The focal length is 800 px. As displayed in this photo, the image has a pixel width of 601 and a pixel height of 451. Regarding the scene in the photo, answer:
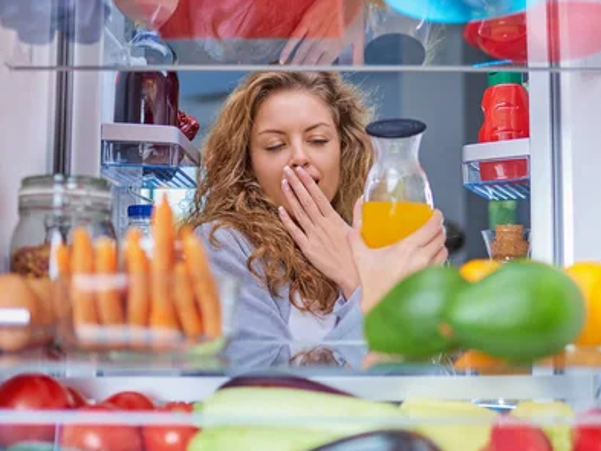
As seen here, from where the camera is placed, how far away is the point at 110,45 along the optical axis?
1.14 m

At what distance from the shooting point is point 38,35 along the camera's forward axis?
112cm

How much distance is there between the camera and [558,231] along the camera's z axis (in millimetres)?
1397

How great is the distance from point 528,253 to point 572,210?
537mm

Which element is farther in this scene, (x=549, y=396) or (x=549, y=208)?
(x=549, y=208)

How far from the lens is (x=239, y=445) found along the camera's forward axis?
31.2 inches

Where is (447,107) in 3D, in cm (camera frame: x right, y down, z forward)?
(62, -49, 336)

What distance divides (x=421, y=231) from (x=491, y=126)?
818mm

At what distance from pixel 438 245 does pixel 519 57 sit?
293 millimetres

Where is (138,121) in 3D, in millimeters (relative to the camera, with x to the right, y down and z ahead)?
(-368, -236, 1820)

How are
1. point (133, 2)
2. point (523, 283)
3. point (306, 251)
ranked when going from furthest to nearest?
point (306, 251) → point (133, 2) → point (523, 283)

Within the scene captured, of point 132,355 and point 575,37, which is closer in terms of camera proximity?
point 132,355

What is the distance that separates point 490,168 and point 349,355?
0.97 m

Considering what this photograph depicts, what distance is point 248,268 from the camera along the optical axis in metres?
1.89

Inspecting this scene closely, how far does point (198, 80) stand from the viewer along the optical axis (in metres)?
2.79

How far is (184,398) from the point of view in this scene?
3.77ft

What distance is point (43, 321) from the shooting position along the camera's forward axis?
85cm

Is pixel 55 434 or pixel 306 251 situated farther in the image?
pixel 306 251

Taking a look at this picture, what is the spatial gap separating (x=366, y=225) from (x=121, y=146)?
2.63 feet

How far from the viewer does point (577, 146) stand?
1.31 m

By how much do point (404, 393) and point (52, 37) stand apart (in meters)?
0.72

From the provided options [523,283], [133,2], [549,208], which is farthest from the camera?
[549,208]

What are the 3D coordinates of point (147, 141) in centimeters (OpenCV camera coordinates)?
(-34, -19, 180)
